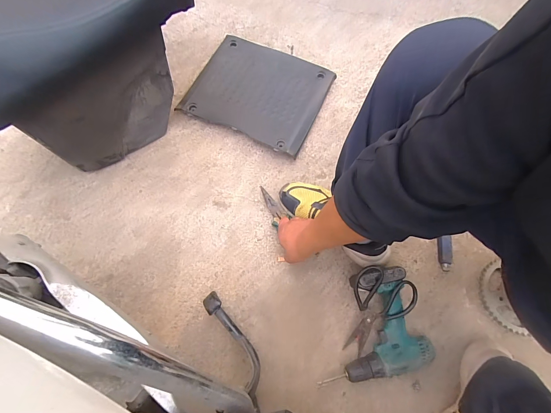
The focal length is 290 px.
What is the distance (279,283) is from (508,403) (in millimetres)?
427

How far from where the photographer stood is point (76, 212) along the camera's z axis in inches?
28.16

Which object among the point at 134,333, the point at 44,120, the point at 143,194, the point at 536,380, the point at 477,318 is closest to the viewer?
the point at 134,333

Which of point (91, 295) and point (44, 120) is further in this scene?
point (44, 120)

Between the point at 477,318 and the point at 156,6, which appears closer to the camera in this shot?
the point at 156,6

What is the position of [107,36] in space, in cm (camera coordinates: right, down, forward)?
(-28.9, -29.2, 49.4)

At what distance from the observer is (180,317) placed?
61.5 cm

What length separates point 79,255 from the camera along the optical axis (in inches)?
26.47

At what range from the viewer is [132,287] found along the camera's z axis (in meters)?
0.643

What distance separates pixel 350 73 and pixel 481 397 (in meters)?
0.810

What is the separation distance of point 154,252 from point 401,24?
3.283ft

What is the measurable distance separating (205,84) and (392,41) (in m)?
0.588

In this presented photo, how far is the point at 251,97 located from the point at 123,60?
1.031 feet

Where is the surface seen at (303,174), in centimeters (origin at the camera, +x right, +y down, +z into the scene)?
(7.1, -8.1, 73.2)

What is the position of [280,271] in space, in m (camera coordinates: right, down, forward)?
(0.012, 0.147, 0.647)

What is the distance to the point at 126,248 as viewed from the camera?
0.675 metres

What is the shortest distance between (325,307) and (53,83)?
668 mm

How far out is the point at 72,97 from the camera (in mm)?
544

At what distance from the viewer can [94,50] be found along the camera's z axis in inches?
19.61

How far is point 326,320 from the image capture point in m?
0.605

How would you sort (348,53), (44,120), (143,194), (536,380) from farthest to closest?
(348,53) > (143,194) > (44,120) > (536,380)

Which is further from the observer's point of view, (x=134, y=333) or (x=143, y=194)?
(x=143, y=194)

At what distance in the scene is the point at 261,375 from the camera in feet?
1.862
